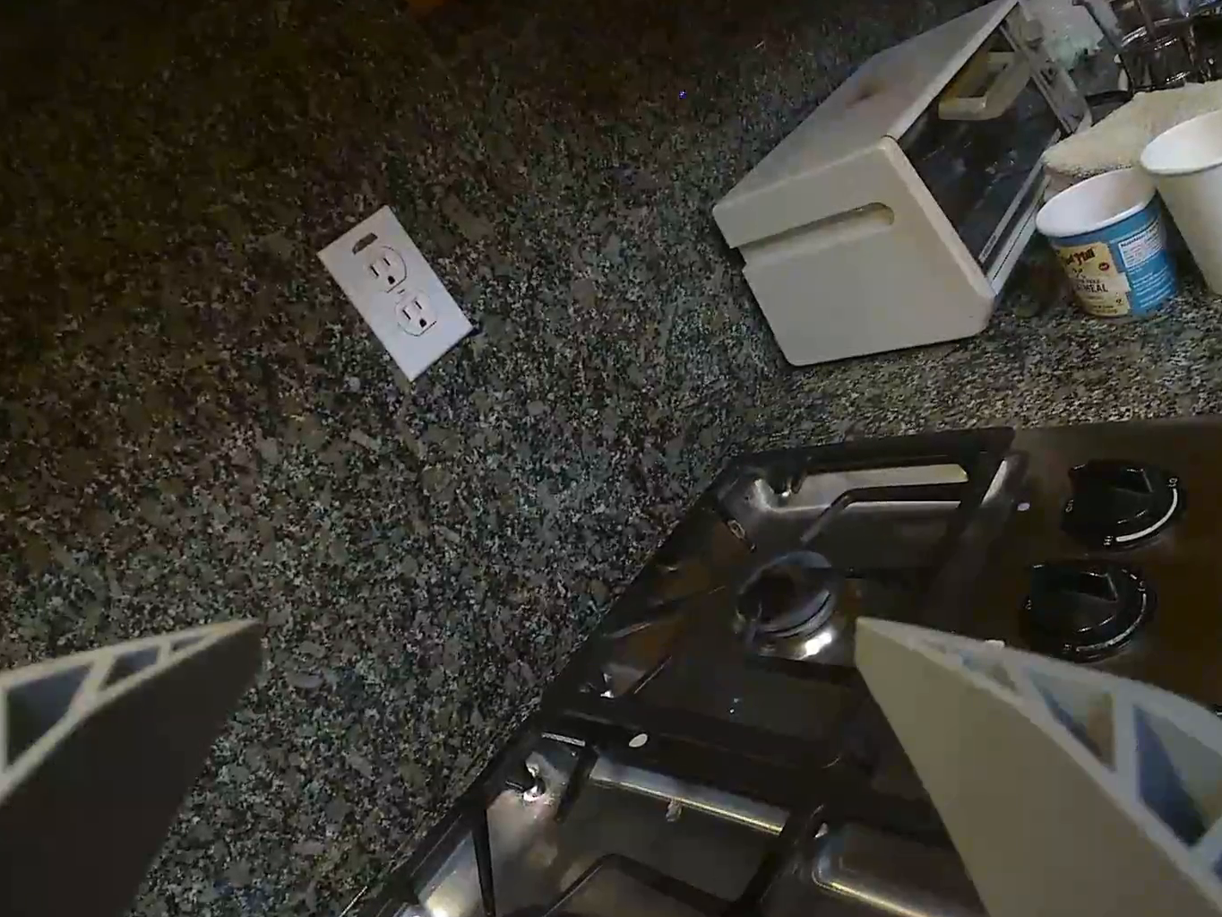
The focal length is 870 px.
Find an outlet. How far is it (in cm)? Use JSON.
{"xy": [376, 262], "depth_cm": 62.8}
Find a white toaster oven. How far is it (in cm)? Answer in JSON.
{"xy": [878, 230], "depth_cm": 70.5}
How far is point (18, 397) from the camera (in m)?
0.485
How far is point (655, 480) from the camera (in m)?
0.757
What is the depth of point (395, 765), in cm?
59.3
